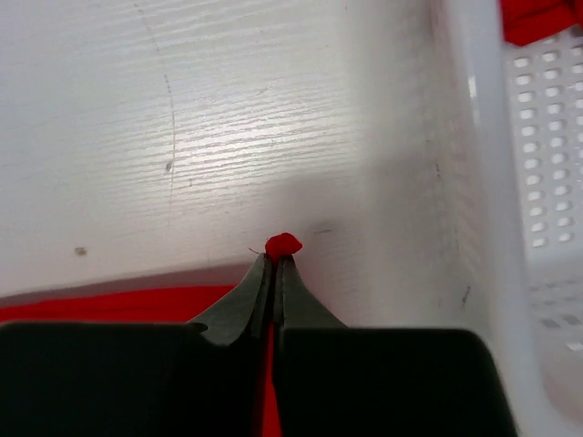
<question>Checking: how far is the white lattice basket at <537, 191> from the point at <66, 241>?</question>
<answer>approximately 27.9 cm</answer>
